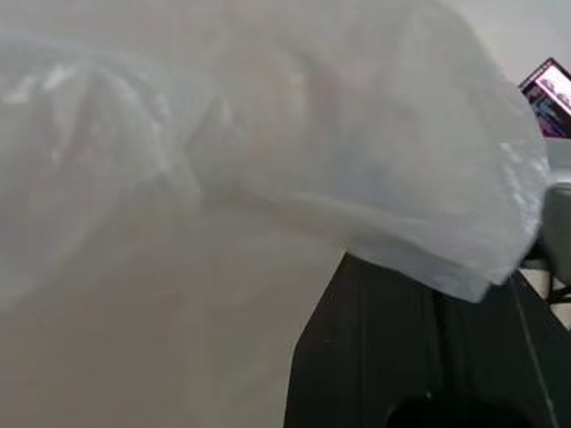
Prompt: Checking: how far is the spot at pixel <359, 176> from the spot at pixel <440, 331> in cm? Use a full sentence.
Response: The estimated distance from the spot at pixel <440, 331> to the spot at pixel <359, 176> is 2.2 centimeters.

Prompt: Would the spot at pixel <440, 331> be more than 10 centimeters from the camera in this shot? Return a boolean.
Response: false

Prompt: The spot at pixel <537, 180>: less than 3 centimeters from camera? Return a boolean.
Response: false

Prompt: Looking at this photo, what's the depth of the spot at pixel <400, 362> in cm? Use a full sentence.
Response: Seen from the camera, the spot at pixel <400, 362> lies at a depth of 6.3 centimeters.

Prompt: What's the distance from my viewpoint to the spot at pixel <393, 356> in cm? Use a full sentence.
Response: The camera depth at the spot at pixel <393, 356> is 6.4 centimeters.

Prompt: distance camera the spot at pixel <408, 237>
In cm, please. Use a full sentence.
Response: The distance between the lens and the spot at pixel <408, 237> is 7.2 centimeters.

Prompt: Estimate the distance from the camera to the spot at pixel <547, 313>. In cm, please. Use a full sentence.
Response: The distance from the camera to the spot at pixel <547, 313> is 6.8 centimeters.

